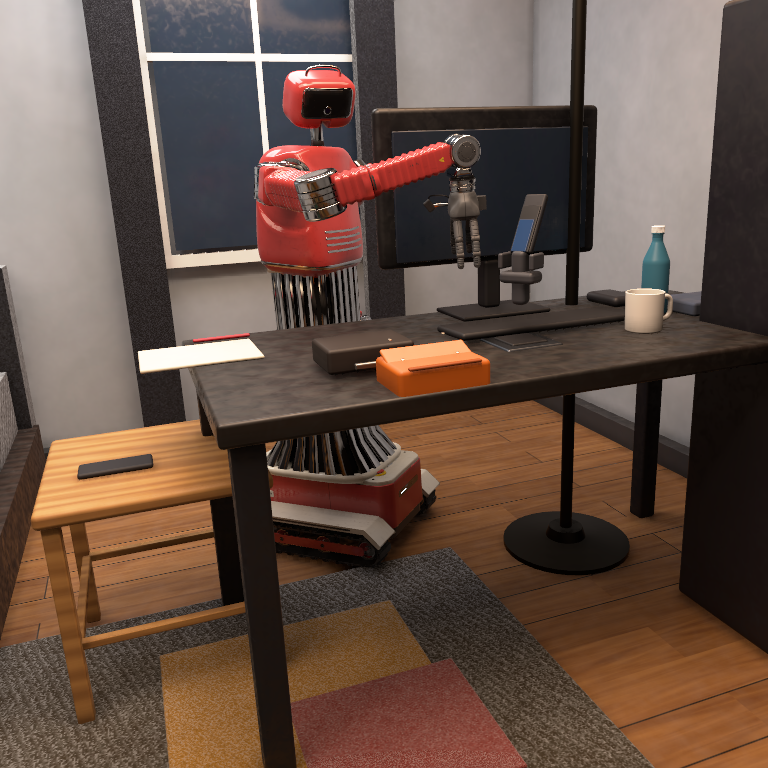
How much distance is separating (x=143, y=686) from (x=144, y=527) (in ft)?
2.90

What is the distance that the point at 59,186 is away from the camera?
2.81 meters

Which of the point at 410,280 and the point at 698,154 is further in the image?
the point at 410,280

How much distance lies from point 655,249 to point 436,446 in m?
1.49

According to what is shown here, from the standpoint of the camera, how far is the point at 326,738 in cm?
146.5

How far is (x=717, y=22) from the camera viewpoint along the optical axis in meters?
2.32

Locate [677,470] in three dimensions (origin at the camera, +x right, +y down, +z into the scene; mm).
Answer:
(1101, 324, 2695)

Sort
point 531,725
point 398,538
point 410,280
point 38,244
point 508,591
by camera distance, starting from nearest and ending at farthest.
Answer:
point 531,725 → point 508,591 → point 398,538 → point 38,244 → point 410,280

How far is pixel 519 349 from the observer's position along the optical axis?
1.53 meters

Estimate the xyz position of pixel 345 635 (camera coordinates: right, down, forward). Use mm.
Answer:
(-96, 628, 1793)

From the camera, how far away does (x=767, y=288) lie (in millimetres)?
1540

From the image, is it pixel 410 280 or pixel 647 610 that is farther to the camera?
pixel 410 280

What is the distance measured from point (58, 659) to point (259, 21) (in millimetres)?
2380

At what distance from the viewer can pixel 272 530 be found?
1248 mm

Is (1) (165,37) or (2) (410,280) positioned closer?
(1) (165,37)

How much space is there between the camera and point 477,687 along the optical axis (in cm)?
160.1

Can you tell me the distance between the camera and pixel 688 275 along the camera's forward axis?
259.0 cm

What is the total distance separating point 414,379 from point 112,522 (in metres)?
1.69

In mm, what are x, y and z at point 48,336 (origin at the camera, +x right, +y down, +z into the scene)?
(-1370, -194, 2933)

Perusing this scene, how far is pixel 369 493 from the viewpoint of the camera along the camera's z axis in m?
2.15

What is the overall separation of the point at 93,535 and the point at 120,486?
1.05m

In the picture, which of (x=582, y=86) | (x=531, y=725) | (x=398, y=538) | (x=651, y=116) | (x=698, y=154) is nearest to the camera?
(x=531, y=725)

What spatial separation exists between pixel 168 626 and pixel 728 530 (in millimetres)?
1331
